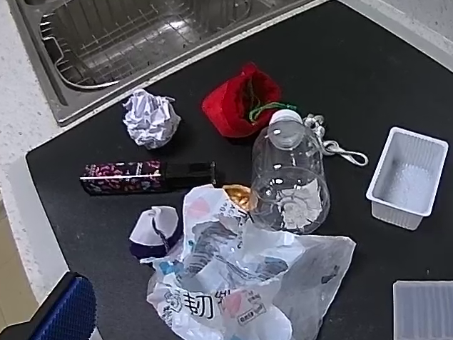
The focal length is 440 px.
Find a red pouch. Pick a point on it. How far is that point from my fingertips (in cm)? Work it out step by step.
Where the fingertips would meet: pixel (282, 277), depth ≈ 12.9 cm
Red pouch: pixel (240, 101), depth ≈ 39.3 cm
Forward = object depth − fingertip depth = 39.3 − 12.9 = 26.4 cm
Right of the fingertips ≈ -3.7 cm
Down from the fingertips ≈ -8.6 cm
Straight-line distance = √(forward² + right² + down²) = √(26.4² + (-3.7)² + (-8.6)²) = 28.0 cm
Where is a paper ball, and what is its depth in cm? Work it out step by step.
Pixel: (152, 118)
Edge pixels: (138, 146), (159, 95)
Span in the image = √((159 − 138)² + (146 − 95)²) = 55 px
True span ≈ 5.2 cm
Distance from the camera = focal length × true span / span in the image = 440 × 5.2 / 55 = 41.6 cm
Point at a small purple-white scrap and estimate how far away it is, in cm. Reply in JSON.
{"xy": [154, 230], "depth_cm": 32.9}
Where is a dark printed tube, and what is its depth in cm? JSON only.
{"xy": [147, 176], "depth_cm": 37.4}
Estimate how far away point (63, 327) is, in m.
0.088
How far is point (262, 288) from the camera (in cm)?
27.2
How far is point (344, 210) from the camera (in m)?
0.368
